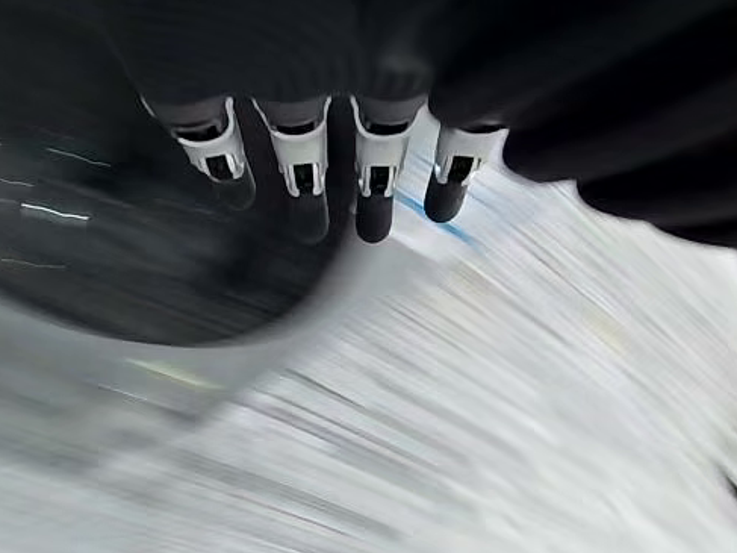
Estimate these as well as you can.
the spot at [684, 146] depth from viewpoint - 2.3 inches
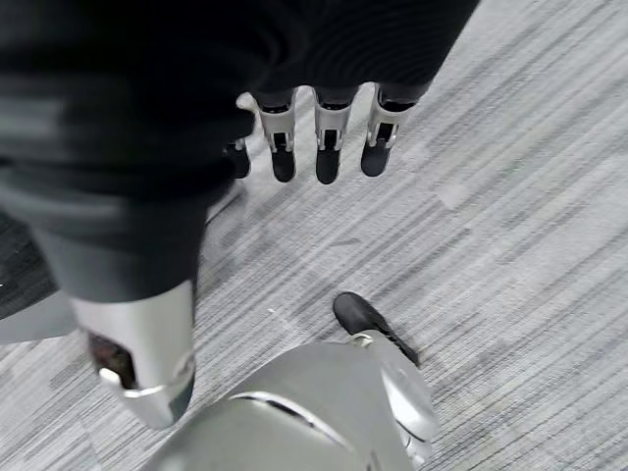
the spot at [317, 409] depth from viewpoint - 6.1 inches
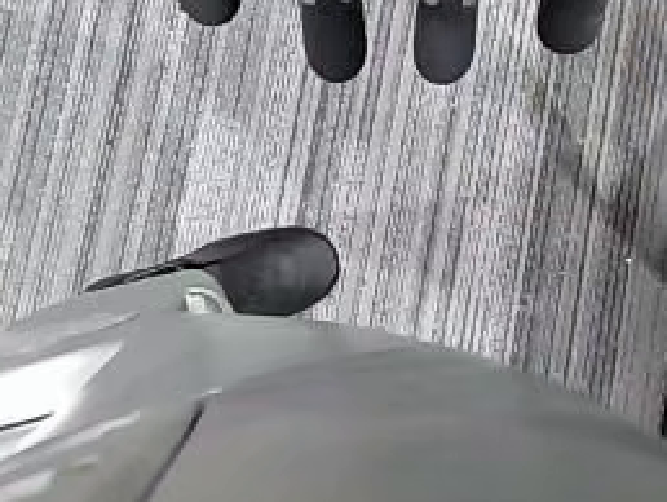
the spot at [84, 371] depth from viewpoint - 11.8 inches
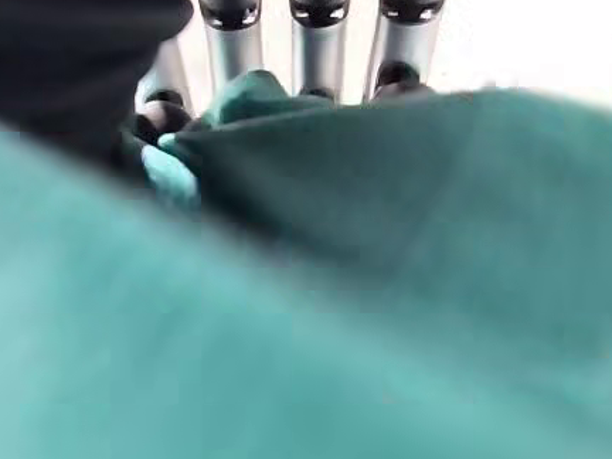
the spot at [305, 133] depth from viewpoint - 3.6 inches
